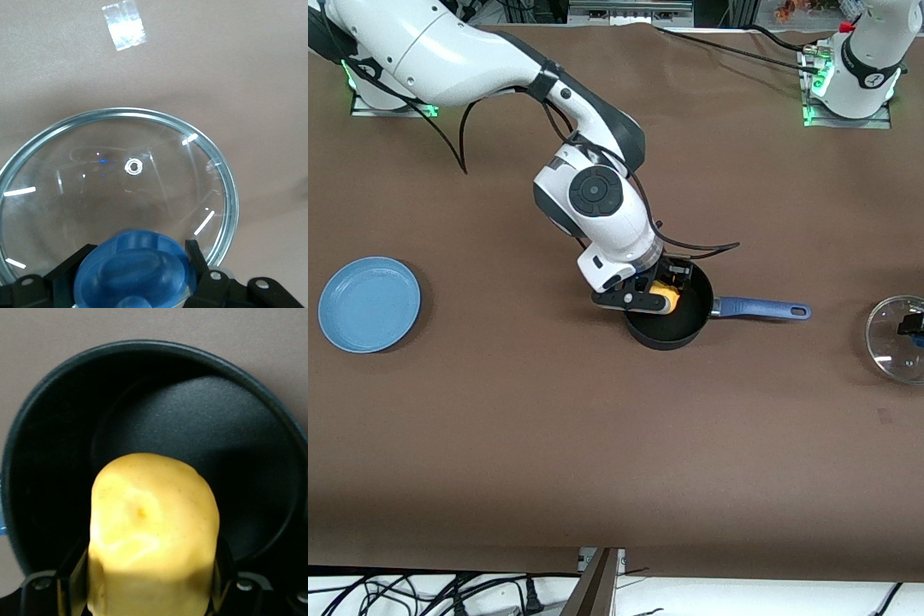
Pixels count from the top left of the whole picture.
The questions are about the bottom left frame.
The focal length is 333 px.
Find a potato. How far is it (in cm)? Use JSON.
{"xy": [153, 548], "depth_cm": 12.2}
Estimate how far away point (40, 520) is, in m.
0.18
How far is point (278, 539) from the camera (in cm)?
20.0
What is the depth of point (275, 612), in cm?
10.6
